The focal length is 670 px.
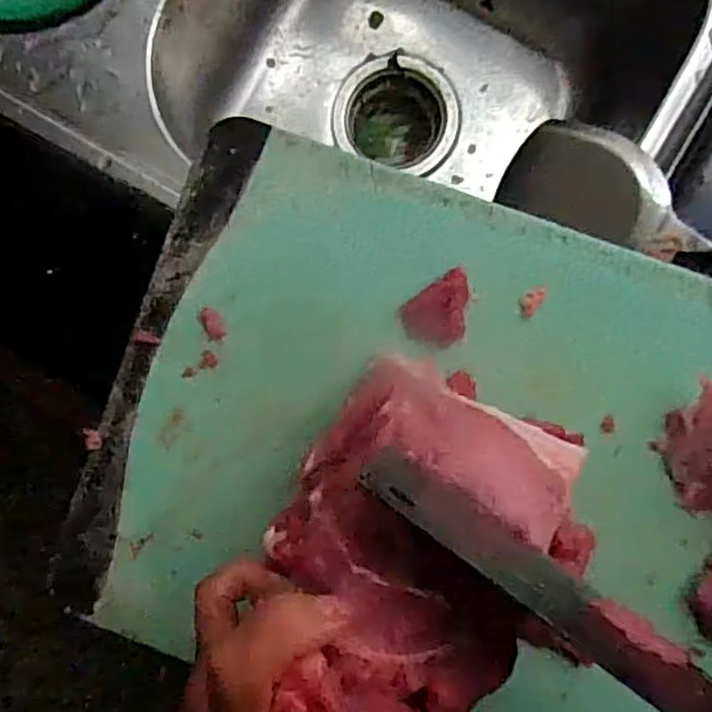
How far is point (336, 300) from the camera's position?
1.276 ft

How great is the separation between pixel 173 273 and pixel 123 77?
14.7 centimetres

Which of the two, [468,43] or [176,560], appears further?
[468,43]

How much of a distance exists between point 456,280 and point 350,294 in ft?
0.198

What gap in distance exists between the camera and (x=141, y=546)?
0.369 m

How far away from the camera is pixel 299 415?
39.1 centimetres

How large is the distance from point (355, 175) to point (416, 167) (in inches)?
9.59

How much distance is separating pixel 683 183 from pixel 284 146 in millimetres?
229

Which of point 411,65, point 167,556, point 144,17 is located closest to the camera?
point 167,556

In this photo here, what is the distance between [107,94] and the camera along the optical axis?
41.7cm

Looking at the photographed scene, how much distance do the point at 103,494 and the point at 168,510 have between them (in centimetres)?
3.9

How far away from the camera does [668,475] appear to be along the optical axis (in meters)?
0.389

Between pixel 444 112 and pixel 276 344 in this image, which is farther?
pixel 444 112

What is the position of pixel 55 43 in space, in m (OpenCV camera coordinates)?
(-0.195, -0.201, 0.416)

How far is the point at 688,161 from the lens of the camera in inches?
16.39

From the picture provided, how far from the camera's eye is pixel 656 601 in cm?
38.8

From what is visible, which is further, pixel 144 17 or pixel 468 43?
pixel 468 43

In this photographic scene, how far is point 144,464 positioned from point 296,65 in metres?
0.394

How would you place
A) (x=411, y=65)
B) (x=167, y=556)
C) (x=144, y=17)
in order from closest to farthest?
(x=167, y=556) → (x=144, y=17) → (x=411, y=65)

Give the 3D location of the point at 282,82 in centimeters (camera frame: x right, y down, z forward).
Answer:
(-6.8, -24.1, 59.4)

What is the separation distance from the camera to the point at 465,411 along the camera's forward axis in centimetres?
32.0

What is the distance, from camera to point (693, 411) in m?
0.373

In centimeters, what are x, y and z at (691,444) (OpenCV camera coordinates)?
(17.4, 4.8, 37.7)
